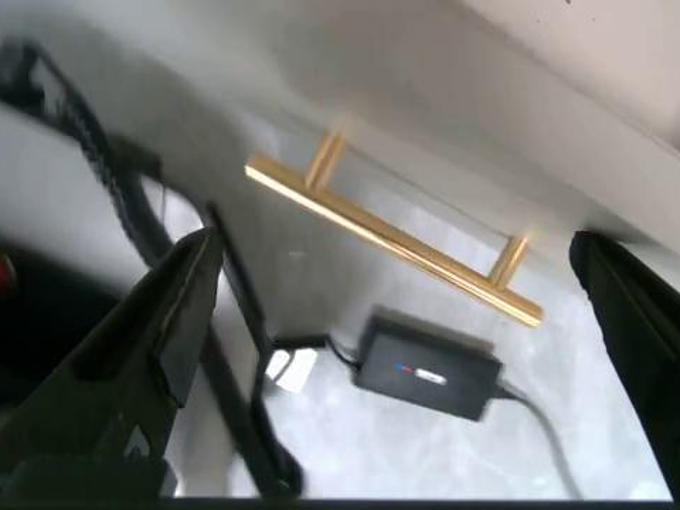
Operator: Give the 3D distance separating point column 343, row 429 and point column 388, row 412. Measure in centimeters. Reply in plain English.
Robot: The distance of point column 343, row 429 from point column 388, row 412 is about 7.4cm.
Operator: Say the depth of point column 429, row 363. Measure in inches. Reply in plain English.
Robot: Relative to the camera, point column 429, row 363 sits at a depth of 25.9in.
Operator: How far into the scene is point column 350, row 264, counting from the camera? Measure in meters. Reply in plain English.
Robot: From the viewpoint of this photo, point column 350, row 264 is 0.664m away.
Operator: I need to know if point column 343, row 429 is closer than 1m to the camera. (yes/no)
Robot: yes
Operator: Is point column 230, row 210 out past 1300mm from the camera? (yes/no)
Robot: no
